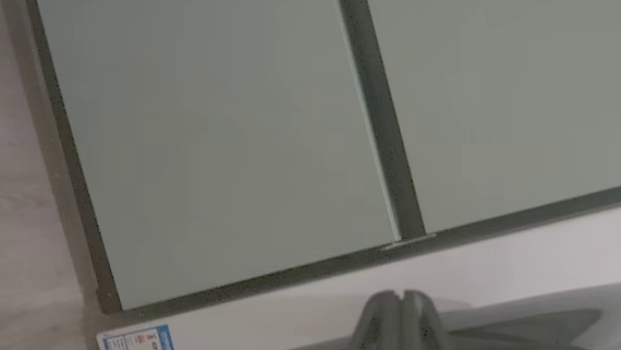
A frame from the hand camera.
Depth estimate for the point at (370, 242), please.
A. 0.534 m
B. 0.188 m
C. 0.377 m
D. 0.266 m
A. 0.534 m
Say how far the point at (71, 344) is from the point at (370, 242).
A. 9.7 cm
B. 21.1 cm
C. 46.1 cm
C. 46.1 cm
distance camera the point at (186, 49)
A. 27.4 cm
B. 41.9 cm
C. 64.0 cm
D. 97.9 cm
C. 64.0 cm
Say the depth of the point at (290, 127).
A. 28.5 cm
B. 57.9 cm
B. 57.9 cm
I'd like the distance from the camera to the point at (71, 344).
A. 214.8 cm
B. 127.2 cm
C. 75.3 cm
C. 75.3 cm
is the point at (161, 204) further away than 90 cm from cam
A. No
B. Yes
A. No
